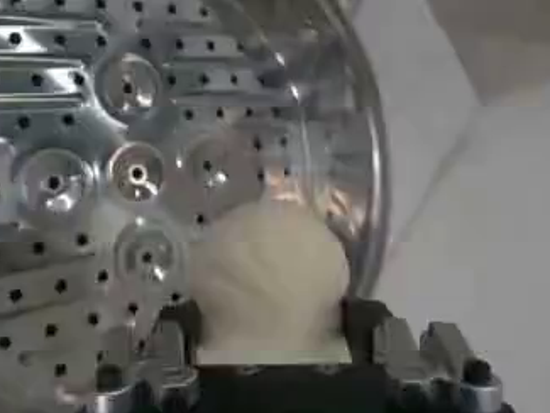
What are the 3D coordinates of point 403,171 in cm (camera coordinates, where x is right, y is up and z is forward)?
(16.3, 4.5, 71.1)

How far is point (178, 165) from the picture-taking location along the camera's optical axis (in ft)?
1.14

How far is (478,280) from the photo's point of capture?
593mm

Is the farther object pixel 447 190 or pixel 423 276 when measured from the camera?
pixel 447 190

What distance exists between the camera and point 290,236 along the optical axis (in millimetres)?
198

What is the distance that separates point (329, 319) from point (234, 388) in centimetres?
7.0

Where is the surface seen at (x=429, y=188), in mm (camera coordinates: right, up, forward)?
(203, 24, 742)

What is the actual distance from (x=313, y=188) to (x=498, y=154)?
16.65 inches

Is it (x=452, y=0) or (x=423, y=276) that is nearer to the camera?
(x=423, y=276)

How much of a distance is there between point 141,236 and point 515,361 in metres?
0.36

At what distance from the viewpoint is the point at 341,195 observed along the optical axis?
38.3 centimetres

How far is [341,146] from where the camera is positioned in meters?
0.39

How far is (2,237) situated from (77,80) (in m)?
0.10

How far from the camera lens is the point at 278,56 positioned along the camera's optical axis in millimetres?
397

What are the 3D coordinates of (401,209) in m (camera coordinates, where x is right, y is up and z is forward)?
(0.159, -0.003, 0.705)

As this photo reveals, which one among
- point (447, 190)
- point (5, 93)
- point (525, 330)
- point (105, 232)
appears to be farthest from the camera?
point (447, 190)

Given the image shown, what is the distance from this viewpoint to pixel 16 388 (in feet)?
0.94

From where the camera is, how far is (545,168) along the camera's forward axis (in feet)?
2.17

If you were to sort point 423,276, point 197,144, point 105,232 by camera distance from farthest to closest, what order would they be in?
point 423,276 > point 197,144 > point 105,232

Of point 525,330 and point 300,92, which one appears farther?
point 525,330

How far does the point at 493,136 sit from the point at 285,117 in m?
0.46

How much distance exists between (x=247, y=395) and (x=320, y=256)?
0.261 ft

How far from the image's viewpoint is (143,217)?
1.094ft
